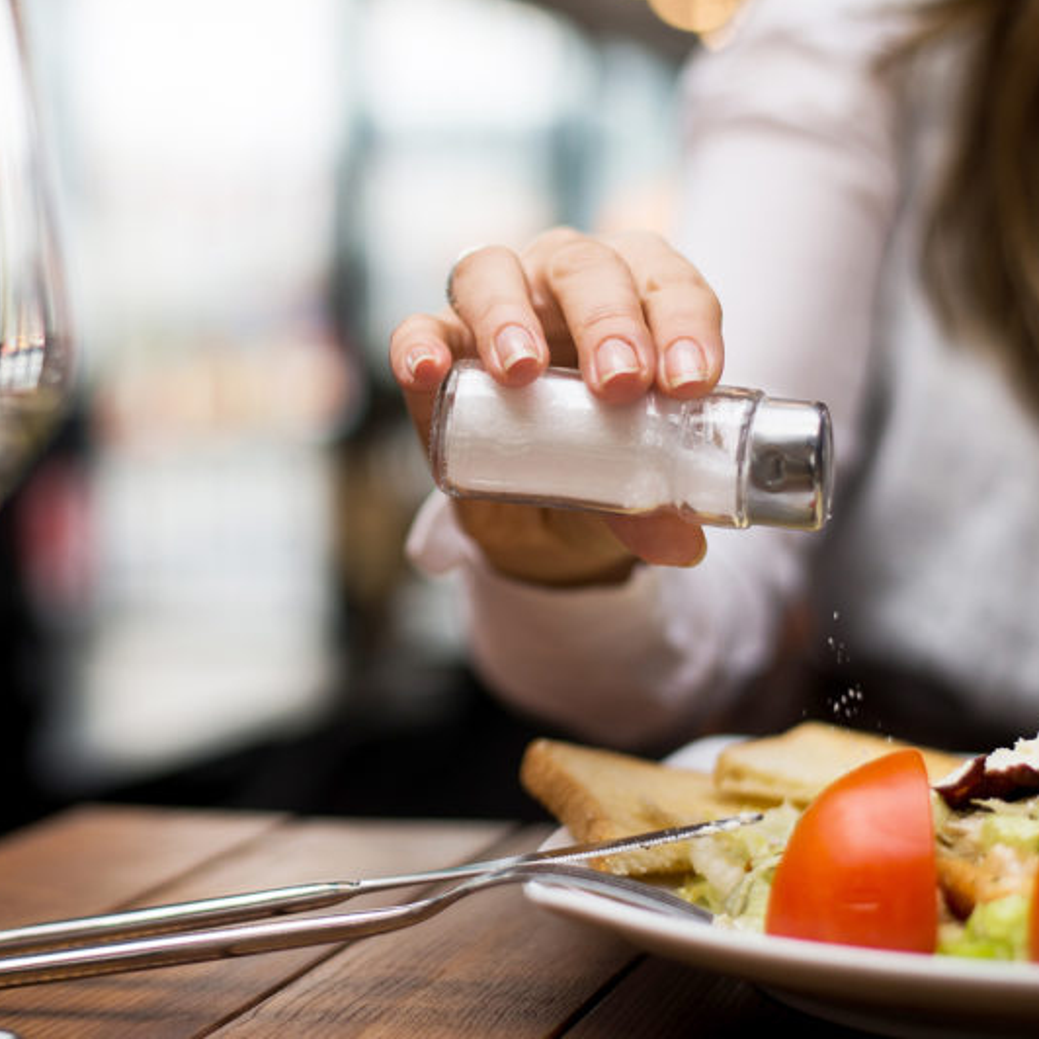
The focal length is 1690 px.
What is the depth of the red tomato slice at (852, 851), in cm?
43.1
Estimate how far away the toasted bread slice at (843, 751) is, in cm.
58.7
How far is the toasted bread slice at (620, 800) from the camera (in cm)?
61.3
